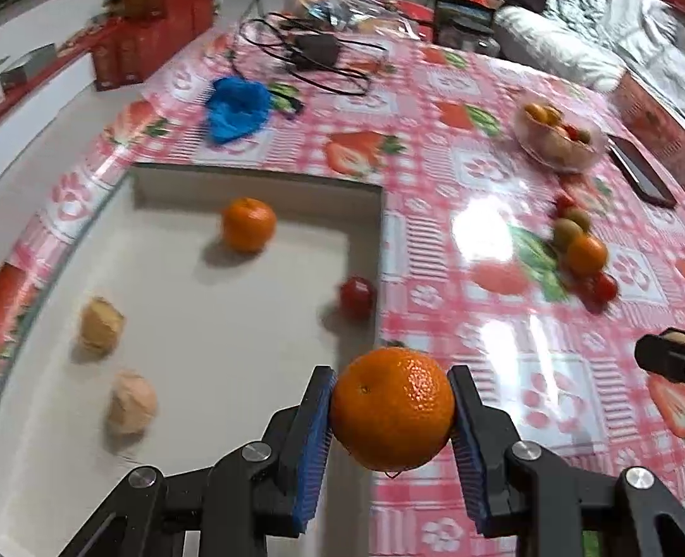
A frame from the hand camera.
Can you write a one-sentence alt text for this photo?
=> A robot gripper holds an orange fruit above a table with a pink checked tablecloth, beside a pale tray with a few other items in it.
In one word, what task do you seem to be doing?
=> Sorting
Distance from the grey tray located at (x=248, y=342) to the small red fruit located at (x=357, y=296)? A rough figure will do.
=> roughly 68mm
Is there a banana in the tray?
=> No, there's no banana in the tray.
